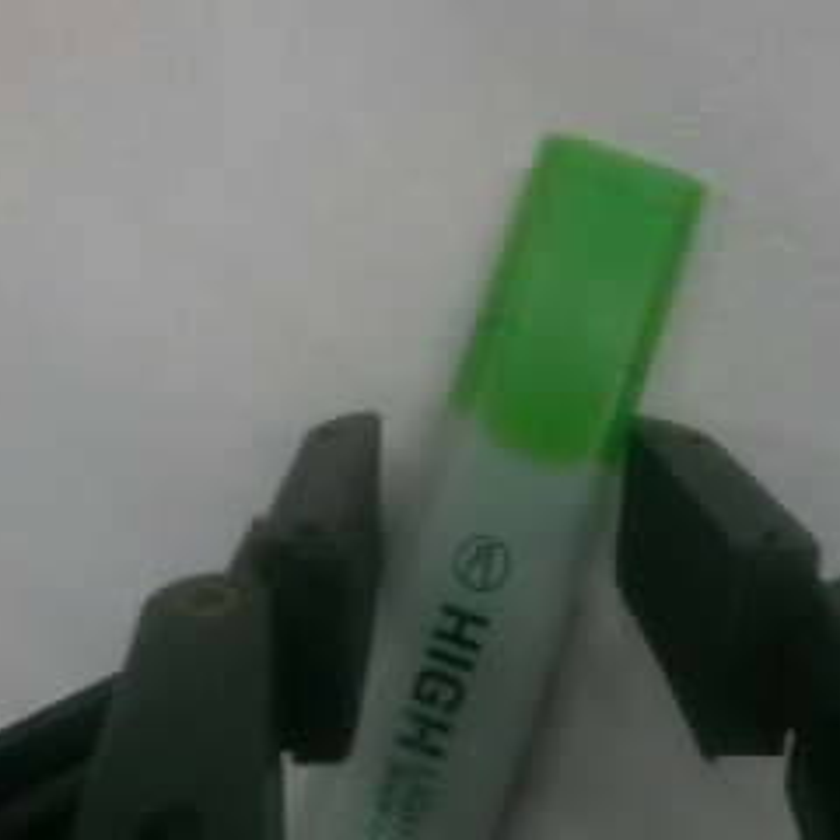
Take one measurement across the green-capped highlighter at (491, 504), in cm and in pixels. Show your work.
True size ≈ 2.2 cm
Opposite edges: (436, 484), (594, 541)
Apparent size = √((594 - 436)² + (541 - 484)²) = 168 px
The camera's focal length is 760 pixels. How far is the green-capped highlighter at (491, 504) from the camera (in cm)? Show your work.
Distance from the camera = focal length × true size / apparent size = 760 × 2.2 / 168 = 10.0 cm
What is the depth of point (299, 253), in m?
0.11
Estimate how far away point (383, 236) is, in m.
0.11
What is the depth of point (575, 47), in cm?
11.3
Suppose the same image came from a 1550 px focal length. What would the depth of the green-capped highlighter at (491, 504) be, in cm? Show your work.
Distance from the camera = focal length × true size / apparent size = 1550 × 2.2 / 168 = 20.3 cm
